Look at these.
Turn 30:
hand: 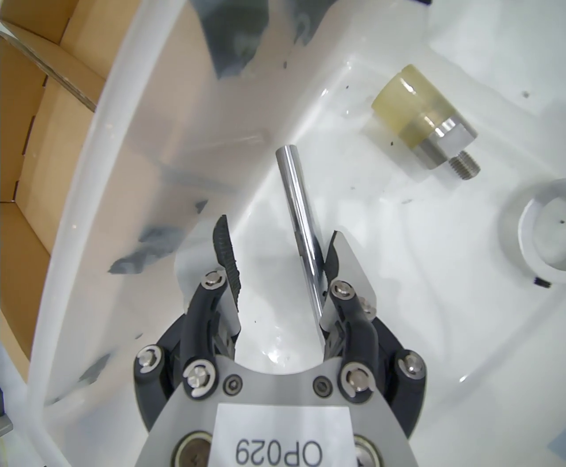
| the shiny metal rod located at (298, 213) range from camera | 5.1 inches |
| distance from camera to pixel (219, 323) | 3.1 inches |
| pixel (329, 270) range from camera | 4.4 inches |
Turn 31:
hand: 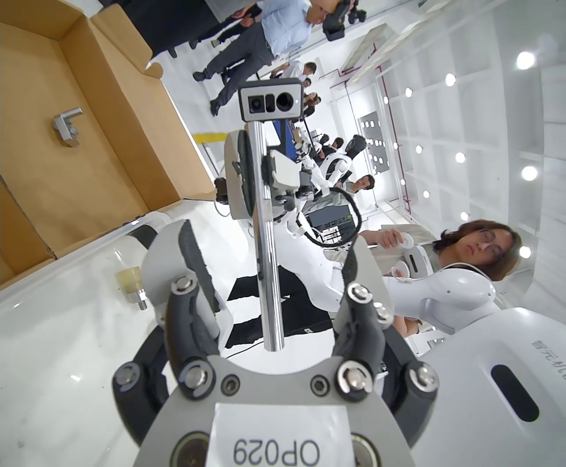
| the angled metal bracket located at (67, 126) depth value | 10.1 inches |
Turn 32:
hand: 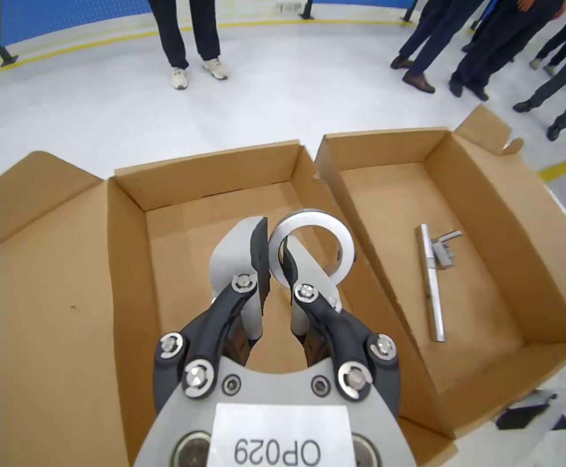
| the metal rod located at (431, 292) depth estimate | 9.8 inches |
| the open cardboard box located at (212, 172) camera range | 9.8 inches |
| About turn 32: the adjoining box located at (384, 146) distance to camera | 11.7 inches |
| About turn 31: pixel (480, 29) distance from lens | 96.1 inches |
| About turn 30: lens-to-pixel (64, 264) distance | 3.0 inches |
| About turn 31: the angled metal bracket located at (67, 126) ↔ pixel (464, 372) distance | 24.7 inches |
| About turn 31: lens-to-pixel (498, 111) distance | 108.5 inches |
